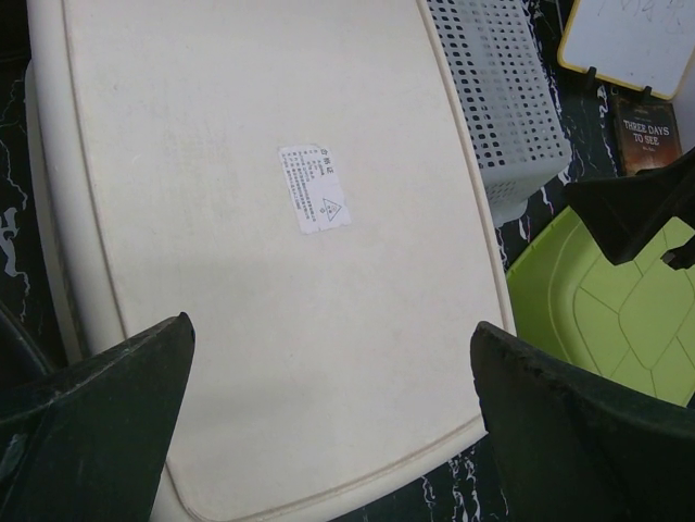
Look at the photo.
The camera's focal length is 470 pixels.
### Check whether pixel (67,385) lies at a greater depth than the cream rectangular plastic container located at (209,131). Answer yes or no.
No.

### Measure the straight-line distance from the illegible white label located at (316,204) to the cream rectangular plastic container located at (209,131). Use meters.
0.065

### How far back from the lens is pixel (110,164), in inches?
7.9

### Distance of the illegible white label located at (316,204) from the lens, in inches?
9.8

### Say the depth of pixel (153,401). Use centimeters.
11.7

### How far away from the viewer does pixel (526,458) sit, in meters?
0.104

